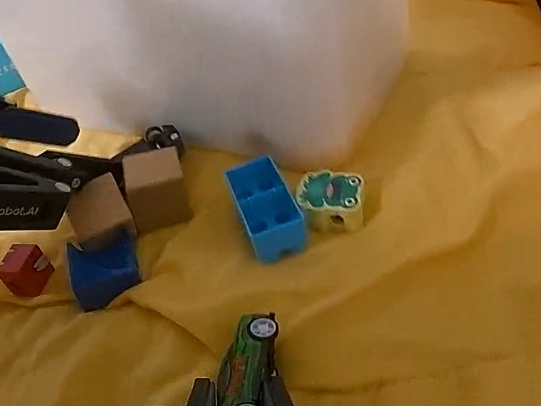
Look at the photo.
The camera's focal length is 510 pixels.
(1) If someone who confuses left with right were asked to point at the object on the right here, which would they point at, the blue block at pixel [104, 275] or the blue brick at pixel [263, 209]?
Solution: The blue block
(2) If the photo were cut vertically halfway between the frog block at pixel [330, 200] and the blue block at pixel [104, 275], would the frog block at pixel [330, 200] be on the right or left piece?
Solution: Right
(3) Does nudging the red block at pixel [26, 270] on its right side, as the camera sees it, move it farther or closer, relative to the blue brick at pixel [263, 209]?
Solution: Farther
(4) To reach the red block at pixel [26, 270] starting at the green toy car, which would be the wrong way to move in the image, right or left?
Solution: Right
